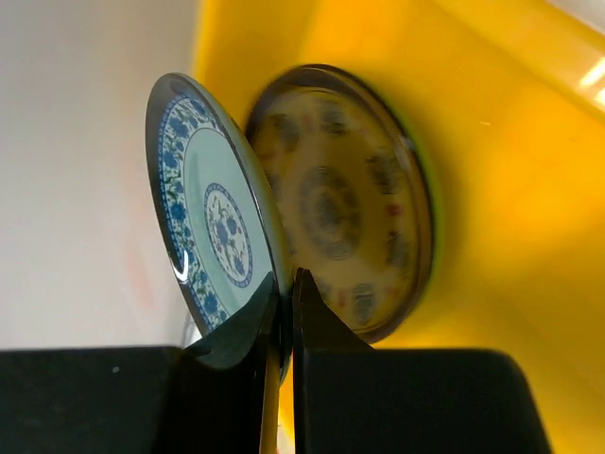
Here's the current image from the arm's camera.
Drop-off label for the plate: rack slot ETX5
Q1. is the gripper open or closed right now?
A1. It's closed on the rim of a plate.

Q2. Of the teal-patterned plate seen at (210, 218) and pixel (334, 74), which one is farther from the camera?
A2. teal-patterned plate seen at (210, 218)

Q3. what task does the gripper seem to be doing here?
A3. Picking up or placing a plate

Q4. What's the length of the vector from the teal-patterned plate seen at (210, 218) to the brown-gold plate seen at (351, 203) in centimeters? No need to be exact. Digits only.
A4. 7

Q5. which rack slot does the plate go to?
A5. Rack slot ETX5

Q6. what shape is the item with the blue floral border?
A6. It's round, seen at an angle so it looks oval.

